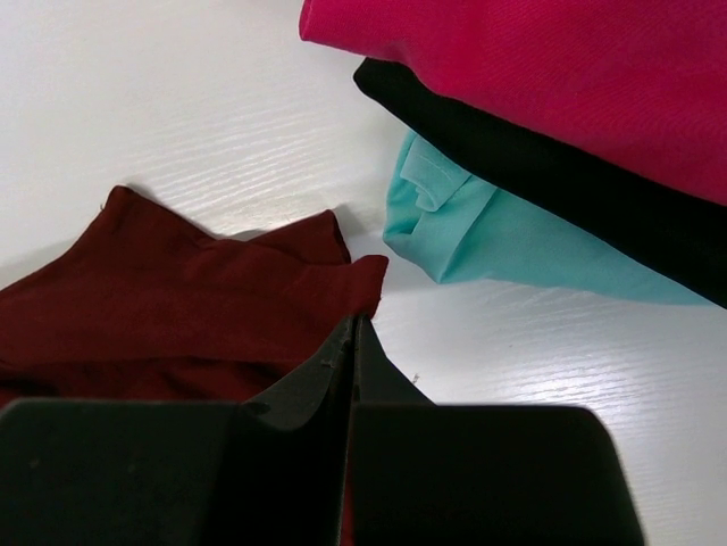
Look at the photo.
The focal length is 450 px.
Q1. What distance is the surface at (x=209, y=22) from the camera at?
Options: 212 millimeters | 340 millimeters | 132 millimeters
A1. 212 millimeters

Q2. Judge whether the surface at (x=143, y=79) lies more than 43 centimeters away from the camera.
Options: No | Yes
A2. No

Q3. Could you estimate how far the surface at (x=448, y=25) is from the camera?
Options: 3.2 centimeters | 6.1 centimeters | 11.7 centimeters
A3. 11.7 centimeters

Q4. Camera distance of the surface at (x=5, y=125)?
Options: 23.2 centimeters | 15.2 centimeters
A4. 23.2 centimeters

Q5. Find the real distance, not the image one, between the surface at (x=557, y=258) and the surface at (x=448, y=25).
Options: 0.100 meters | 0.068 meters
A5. 0.100 meters

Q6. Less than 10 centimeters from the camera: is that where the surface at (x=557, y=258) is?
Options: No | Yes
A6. No

